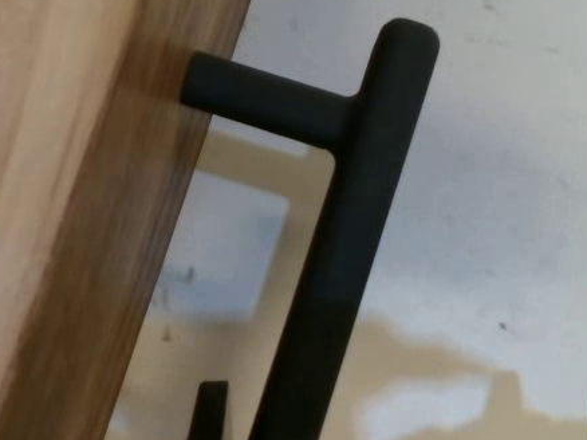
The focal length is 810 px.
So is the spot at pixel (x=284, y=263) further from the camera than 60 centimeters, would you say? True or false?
false
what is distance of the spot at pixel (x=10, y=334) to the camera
It's about 11 centimeters away.
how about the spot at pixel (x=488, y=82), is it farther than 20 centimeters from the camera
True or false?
true
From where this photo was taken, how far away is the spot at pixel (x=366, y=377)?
That's 25 centimeters.
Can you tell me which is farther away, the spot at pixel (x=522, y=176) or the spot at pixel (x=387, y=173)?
The spot at pixel (x=522, y=176) is the farther one.
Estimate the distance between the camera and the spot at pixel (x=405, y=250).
Looks like 26 centimeters.
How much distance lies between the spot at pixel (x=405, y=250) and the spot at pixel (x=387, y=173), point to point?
9 centimeters
